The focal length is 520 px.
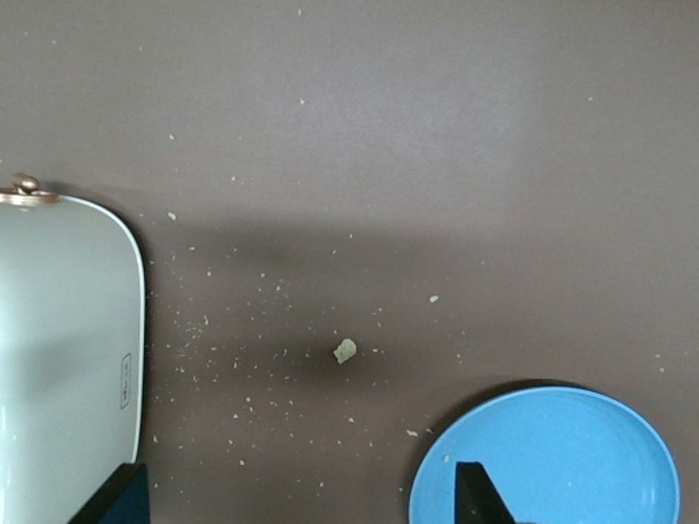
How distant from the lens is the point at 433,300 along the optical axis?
14.98 inches

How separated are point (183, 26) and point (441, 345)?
0.286m

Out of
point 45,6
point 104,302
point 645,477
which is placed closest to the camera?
point 104,302

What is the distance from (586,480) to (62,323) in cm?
38.4

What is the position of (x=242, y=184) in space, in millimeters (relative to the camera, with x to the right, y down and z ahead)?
(-75, -54, 366)

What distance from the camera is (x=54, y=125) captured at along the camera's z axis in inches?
14.10

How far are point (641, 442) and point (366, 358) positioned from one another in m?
0.213

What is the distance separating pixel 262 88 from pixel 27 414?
24.1 centimetres

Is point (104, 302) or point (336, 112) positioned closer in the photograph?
point (104, 302)

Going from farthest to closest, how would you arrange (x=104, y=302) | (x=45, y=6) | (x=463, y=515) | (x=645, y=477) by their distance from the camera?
(x=645, y=477), (x=45, y=6), (x=104, y=302), (x=463, y=515)

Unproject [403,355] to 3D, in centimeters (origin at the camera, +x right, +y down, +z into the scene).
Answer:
(4.0, 7.0, 38.8)

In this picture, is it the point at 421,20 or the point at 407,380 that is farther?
the point at 407,380

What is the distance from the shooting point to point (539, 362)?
15.30 inches

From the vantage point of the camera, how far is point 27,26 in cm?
34.7

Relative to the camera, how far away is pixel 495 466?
0.399 meters

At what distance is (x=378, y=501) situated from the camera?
0.410 metres

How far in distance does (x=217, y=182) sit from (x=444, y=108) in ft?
0.540

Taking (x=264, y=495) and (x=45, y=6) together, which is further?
(x=264, y=495)

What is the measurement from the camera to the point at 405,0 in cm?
34.5

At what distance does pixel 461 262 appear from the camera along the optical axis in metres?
0.376

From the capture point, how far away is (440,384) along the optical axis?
39.2 cm

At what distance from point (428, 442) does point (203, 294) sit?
205mm

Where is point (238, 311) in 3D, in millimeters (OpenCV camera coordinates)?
(-82, 36, 382)
